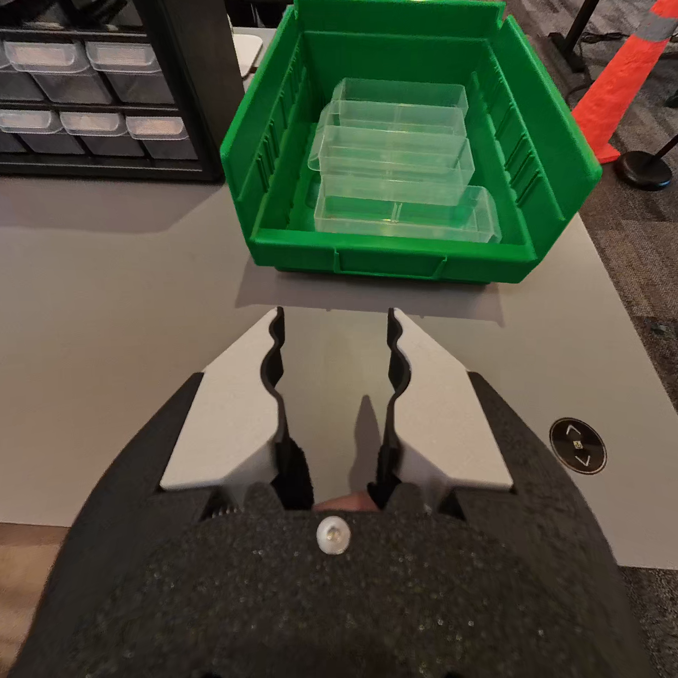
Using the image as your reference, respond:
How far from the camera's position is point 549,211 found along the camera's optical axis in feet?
0.608

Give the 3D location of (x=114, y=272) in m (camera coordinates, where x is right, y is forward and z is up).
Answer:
(-0.196, 0.248, 0.058)

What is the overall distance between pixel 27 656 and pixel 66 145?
40.8 centimetres

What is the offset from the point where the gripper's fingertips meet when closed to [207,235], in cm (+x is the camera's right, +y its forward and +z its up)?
(-12.4, 11.9, 8.3)

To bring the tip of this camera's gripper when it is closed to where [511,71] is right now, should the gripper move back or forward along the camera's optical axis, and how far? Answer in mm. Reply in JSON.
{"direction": "forward", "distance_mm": 97}

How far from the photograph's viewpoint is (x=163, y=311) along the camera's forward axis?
0.756ft

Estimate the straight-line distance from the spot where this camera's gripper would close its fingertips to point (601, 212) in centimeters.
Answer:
166.6

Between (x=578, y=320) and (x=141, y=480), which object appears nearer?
(x=141, y=480)

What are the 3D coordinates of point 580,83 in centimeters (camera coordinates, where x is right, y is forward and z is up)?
(151.2, 178.5, 160.5)

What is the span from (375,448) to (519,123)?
276 mm

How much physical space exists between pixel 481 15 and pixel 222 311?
1.277ft

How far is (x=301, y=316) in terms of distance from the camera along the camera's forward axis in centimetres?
23.1

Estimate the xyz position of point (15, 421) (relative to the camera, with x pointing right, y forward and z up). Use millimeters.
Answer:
(-214, 188, -55)

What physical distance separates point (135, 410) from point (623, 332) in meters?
0.371

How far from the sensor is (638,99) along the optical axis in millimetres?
1696

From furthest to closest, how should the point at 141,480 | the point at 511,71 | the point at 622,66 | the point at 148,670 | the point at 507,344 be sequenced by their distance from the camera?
the point at 622,66
the point at 511,71
the point at 507,344
the point at 141,480
the point at 148,670

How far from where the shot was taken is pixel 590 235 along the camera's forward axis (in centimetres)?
117.1

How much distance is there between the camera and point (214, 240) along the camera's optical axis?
268 mm

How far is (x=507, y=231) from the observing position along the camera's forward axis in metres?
0.227

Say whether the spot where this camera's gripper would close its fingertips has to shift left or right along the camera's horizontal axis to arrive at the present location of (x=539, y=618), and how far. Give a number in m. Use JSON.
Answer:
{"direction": "right", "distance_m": 0.030}

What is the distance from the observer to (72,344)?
0.707 feet

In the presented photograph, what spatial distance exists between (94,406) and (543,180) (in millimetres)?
341

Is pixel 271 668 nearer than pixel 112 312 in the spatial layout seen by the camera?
Yes

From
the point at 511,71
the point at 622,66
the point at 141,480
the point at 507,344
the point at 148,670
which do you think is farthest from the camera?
the point at 622,66

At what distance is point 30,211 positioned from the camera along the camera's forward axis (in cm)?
28.2

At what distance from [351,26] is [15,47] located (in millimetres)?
292

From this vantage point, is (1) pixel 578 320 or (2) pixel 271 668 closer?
(2) pixel 271 668
